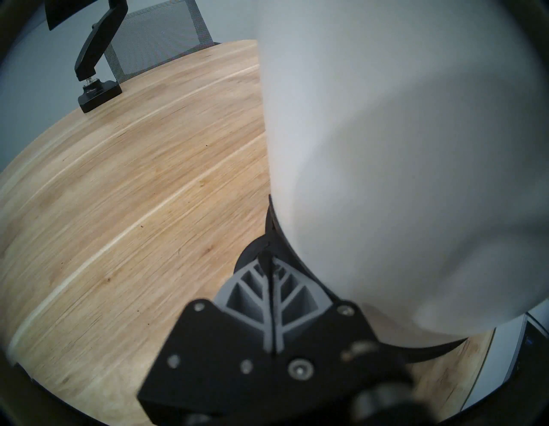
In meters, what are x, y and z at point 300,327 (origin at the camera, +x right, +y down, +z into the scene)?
(0.009, 0.039, 0.065)

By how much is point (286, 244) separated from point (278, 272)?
0.01m

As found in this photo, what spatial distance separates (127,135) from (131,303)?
250mm

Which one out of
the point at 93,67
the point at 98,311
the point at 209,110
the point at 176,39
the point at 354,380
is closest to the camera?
the point at 354,380

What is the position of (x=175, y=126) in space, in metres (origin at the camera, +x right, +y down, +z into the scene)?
(-0.132, -0.112, 0.274)

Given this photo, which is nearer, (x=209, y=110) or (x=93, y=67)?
(x=209, y=110)

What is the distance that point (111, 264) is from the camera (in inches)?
5.92

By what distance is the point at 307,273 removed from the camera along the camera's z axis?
0.291ft

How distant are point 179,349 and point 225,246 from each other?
101mm

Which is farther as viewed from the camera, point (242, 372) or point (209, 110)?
point (209, 110)

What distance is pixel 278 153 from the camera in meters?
0.07

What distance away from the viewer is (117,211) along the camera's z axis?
7.29 inches

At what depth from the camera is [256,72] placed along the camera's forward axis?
383mm

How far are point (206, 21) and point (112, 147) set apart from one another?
0.89 metres

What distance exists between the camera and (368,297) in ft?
0.23

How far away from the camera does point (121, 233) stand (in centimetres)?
16.8

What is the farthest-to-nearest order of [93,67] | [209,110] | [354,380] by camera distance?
[93,67] → [209,110] → [354,380]

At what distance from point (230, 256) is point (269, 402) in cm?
11.2

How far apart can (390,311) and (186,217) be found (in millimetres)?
159

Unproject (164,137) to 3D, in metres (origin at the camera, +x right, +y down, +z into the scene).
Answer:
(-0.139, -0.092, 0.258)

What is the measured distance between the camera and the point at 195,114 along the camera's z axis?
289 millimetres

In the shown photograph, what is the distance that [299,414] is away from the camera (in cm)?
3.8

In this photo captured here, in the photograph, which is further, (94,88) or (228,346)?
(94,88)
